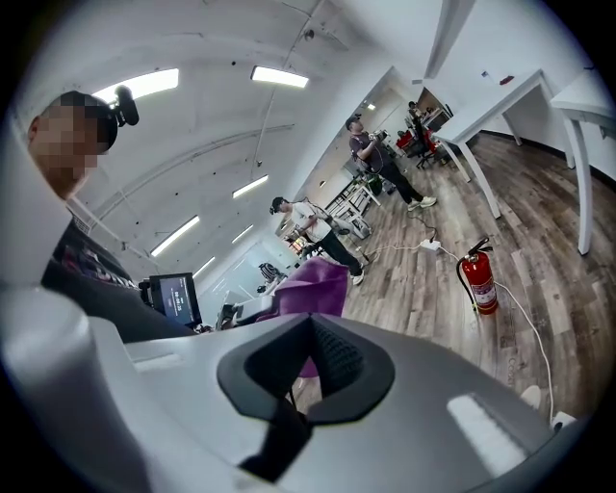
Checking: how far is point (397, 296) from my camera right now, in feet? Roughly 3.8 feet from the viewpoint.
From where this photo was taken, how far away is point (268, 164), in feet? Maybe 13.8 feet.
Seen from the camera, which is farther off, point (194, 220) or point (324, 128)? It's point (324, 128).
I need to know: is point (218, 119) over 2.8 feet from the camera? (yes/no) Yes
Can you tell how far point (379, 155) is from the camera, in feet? Estimated at 5.5 feet.
